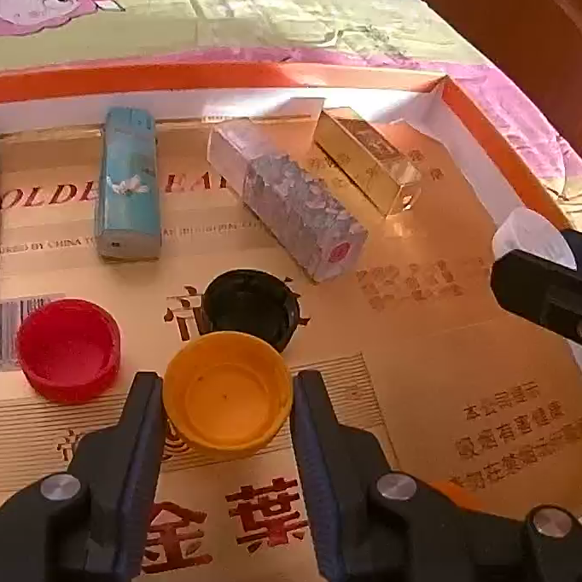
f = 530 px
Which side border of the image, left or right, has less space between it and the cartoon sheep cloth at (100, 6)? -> left
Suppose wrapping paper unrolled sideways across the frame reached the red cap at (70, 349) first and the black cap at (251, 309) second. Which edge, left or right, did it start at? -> left
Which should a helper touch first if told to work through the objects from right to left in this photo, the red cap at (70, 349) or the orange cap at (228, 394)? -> the orange cap
